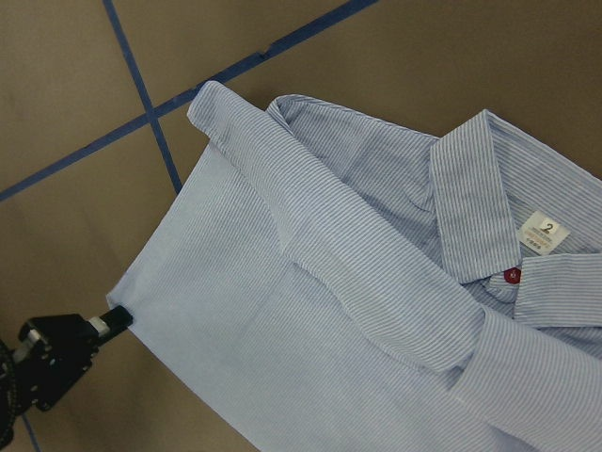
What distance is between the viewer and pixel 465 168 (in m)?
0.292

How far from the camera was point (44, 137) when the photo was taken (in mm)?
458

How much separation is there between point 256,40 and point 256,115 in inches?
2.76

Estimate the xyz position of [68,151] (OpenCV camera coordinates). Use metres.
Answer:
(-0.241, -0.076, 0.448)

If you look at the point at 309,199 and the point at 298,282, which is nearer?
the point at 309,199

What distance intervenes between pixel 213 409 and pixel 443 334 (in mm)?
253

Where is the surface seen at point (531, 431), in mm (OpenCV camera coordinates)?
(143, 129, 269)

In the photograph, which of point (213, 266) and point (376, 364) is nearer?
point (376, 364)

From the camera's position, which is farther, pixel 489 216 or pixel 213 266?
pixel 213 266

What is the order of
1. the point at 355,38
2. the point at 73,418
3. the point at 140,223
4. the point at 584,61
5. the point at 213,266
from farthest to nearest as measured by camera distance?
the point at 73,418 → the point at 140,223 → the point at 213,266 → the point at 355,38 → the point at 584,61

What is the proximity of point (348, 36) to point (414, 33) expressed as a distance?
48 millimetres

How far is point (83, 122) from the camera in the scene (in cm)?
43.3

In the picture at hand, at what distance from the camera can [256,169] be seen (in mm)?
323

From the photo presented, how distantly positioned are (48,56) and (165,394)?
0.368 metres

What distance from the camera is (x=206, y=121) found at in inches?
13.60

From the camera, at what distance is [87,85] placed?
422mm

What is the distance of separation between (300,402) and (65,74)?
1.265ft

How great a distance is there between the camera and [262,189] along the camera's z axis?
0.324 m

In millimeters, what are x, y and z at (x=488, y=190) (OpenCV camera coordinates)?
(124, -22, 288)

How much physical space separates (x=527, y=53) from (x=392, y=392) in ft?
0.847

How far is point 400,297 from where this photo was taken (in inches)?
10.91

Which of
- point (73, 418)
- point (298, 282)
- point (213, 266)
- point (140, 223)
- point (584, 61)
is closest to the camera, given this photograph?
point (584, 61)

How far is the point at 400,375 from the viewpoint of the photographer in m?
0.331
